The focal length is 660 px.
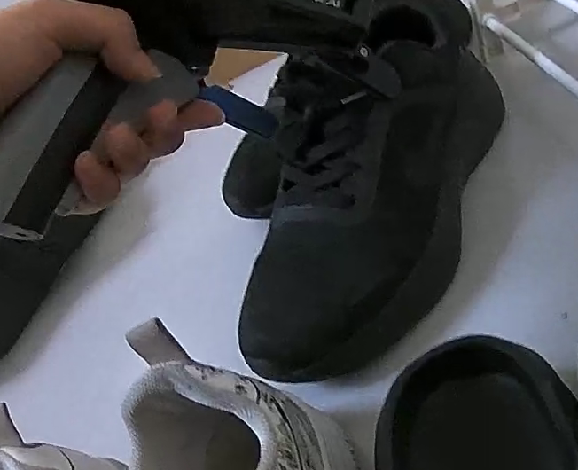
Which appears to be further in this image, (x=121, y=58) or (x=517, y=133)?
(x=517, y=133)

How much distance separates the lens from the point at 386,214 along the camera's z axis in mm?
373

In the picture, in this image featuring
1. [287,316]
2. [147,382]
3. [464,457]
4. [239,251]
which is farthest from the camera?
[239,251]

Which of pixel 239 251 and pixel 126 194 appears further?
pixel 126 194

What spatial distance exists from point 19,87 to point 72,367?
33.8 cm

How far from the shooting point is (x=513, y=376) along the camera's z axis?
265 millimetres

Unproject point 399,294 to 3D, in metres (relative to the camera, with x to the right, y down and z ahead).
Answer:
(0.061, 0.033, 0.362)

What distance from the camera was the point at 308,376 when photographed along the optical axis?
1.211ft

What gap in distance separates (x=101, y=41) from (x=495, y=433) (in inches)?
9.17

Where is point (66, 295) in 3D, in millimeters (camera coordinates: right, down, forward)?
(-221, 53, 622)

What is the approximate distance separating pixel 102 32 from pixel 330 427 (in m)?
0.219

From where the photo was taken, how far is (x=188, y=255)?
552 mm

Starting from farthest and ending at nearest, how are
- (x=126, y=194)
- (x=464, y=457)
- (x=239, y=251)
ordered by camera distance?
(x=126, y=194)
(x=239, y=251)
(x=464, y=457)

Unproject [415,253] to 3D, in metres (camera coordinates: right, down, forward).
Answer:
(0.072, 0.010, 0.369)

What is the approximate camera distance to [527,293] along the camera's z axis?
0.352m

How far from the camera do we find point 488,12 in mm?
512

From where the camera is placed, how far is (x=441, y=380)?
281 millimetres

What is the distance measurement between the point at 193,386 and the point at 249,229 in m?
0.261

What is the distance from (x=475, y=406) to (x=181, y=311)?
0.952 feet

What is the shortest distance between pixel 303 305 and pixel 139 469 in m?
0.131

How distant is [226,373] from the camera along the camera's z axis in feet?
0.932

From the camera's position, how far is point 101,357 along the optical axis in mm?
521

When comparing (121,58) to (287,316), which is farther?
(287,316)
